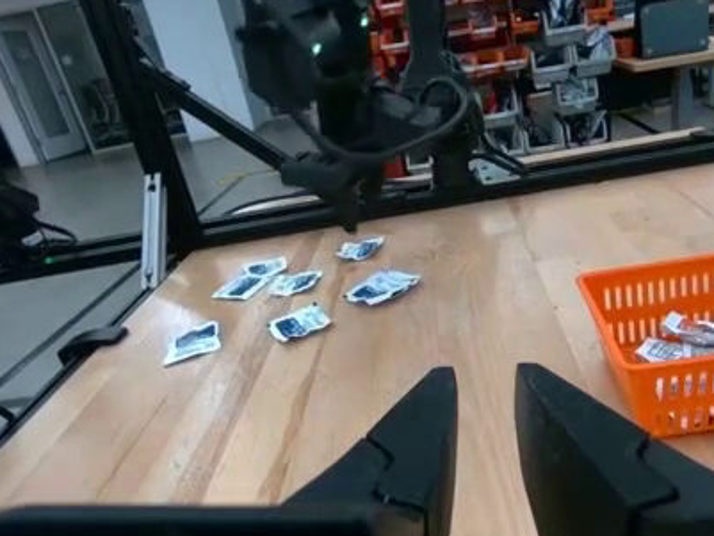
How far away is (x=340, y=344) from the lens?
47.1 centimetres

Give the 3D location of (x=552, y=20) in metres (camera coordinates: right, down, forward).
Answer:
(0.742, -0.932, 2.120)

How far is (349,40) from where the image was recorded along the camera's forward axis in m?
0.460

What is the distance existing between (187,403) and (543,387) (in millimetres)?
395

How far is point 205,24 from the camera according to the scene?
459.0 centimetres

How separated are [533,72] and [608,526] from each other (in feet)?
7.645

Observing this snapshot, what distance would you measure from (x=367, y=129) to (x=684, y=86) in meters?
2.311

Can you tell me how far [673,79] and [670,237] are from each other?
2168mm

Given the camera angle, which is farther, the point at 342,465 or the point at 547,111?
the point at 547,111

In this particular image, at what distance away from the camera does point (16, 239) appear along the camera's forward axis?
0.838 m

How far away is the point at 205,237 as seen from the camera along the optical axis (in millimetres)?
798

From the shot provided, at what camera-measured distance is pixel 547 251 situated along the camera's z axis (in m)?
0.543

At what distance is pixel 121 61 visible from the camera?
0.710 meters

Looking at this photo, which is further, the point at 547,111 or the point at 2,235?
the point at 547,111

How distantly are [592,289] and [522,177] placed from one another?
387mm

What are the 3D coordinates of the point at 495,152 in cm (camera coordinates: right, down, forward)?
(18.7, -15.4, 75.6)

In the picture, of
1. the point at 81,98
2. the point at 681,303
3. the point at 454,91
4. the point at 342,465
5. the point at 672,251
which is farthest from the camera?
the point at 81,98

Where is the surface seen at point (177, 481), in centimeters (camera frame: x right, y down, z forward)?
(-10.8, 13.0, 36.0)

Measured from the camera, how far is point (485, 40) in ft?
7.581

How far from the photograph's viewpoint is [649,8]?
207.3 centimetres

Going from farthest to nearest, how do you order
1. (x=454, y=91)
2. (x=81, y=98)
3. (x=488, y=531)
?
(x=81, y=98) > (x=454, y=91) > (x=488, y=531)

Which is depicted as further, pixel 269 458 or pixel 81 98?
pixel 81 98

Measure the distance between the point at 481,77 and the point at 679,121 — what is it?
903 mm
